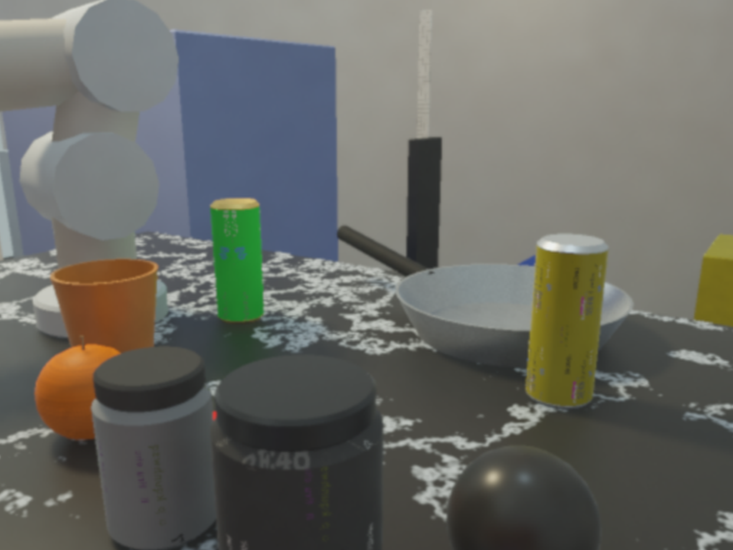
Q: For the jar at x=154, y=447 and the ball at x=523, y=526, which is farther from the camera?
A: The jar is the more distant one.
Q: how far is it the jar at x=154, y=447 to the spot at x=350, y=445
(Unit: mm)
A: The distance is about 118 mm.
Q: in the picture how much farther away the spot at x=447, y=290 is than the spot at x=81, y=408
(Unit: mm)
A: Around 335 mm, I think.
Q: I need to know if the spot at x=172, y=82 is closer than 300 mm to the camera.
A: No.
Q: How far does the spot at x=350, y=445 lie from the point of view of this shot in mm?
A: Depth: 275 mm.
